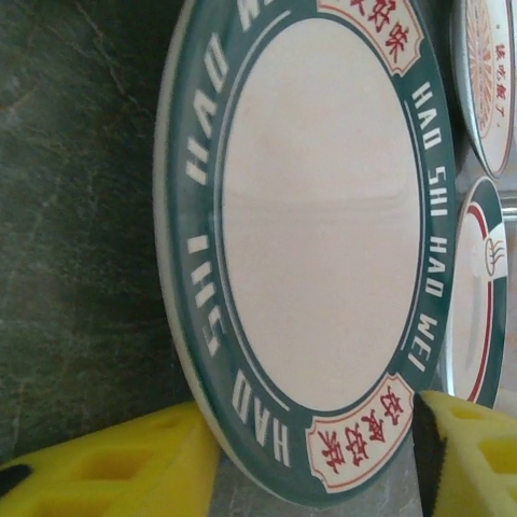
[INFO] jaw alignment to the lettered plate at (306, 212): left: 0 inches and up: 1 inch
